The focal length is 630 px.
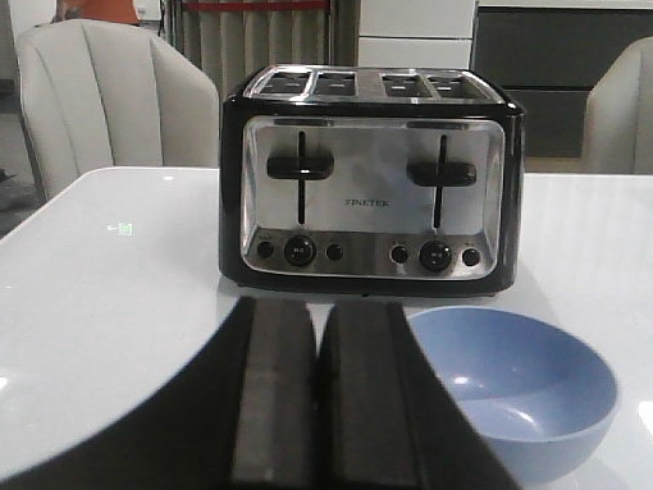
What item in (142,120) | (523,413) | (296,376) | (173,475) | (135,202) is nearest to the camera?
(173,475)

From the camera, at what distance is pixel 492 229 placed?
0.525m

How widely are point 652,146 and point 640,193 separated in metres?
0.898

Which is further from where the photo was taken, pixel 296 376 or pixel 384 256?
pixel 384 256

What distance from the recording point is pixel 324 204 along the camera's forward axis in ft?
1.720

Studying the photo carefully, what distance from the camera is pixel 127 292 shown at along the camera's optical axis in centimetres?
56.4

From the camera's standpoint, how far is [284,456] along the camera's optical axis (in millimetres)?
75

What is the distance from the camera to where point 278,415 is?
0.082 metres

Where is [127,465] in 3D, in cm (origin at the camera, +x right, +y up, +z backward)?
(-2.1, -2.3, -6.8)

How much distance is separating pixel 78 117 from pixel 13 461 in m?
1.221

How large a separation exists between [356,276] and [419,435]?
455 millimetres

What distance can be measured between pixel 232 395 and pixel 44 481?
2.6 cm

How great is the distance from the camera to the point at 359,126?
49.5cm

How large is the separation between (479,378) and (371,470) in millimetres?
371

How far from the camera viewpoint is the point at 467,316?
0.431 metres

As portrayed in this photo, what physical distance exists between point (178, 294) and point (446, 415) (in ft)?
1.634

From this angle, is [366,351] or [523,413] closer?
[366,351]

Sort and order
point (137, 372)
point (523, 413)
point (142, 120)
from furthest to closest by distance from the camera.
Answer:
1. point (142, 120)
2. point (137, 372)
3. point (523, 413)

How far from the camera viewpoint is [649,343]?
0.504 meters

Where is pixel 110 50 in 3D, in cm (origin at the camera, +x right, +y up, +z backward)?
(-52.2, 47.1, -149.4)

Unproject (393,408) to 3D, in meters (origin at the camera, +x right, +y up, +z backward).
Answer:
(0.009, -0.021, -0.084)

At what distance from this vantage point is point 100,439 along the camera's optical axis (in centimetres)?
7.2

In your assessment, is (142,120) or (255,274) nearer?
(255,274)
